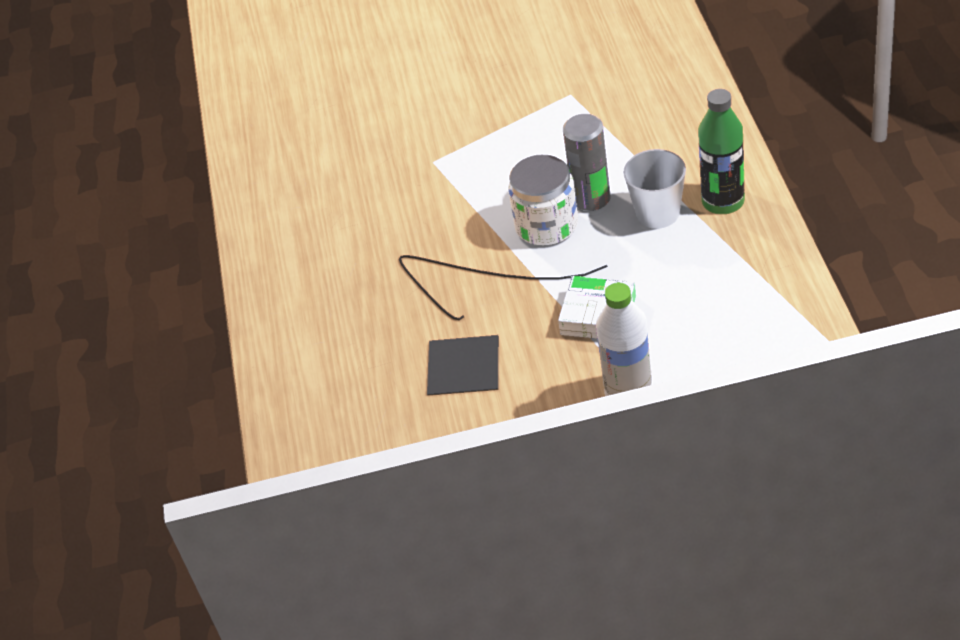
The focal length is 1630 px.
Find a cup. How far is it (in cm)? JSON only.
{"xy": [655, 186], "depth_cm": 217.3}
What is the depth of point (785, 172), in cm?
306.4
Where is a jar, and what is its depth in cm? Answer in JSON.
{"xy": [542, 199], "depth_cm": 209.5}
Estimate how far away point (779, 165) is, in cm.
307.9
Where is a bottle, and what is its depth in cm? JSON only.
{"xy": [623, 342], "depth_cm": 186.9}
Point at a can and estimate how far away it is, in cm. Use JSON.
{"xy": [587, 160], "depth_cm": 211.9}
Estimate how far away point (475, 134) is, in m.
2.33
